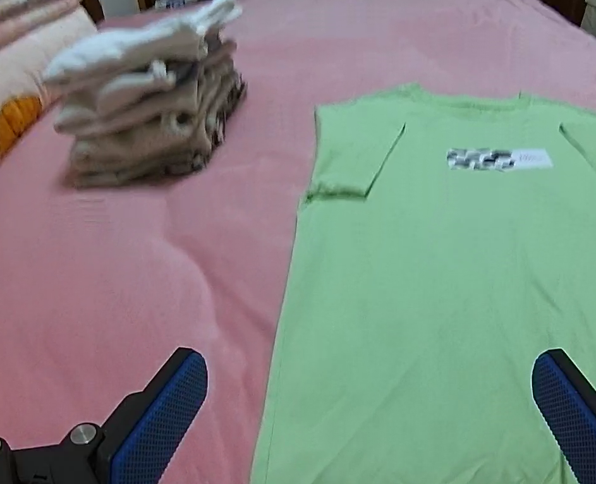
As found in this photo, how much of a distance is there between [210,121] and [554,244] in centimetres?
43.8

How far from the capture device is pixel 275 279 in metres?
0.335

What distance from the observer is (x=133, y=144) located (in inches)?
17.80

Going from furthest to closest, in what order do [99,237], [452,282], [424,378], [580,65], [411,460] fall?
[580,65], [99,237], [452,282], [424,378], [411,460]

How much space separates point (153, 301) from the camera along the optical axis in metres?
0.346

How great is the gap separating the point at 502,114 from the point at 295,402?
0.463 m

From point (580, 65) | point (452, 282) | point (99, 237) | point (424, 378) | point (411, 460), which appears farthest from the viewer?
point (580, 65)

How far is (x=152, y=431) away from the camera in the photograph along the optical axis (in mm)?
79

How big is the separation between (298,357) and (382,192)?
0.194 metres

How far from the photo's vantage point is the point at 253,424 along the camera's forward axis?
253 mm

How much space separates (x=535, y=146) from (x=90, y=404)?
559mm

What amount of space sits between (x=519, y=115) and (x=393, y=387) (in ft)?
1.408

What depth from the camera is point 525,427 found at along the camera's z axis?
0.209m

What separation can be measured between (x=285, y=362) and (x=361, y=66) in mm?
559

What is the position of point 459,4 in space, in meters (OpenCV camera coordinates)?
(0.478, -0.763, 0.987)

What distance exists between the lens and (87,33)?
0.898 m

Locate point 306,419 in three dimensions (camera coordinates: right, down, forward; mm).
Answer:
(3, 121, 249)

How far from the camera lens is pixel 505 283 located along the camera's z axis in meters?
0.289

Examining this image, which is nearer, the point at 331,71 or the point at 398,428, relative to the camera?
the point at 398,428

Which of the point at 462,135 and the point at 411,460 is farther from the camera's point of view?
the point at 462,135

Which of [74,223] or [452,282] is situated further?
[74,223]

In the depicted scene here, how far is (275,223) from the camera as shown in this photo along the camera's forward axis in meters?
0.383

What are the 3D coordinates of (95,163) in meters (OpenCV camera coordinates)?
(-0.286, -0.106, 0.481)
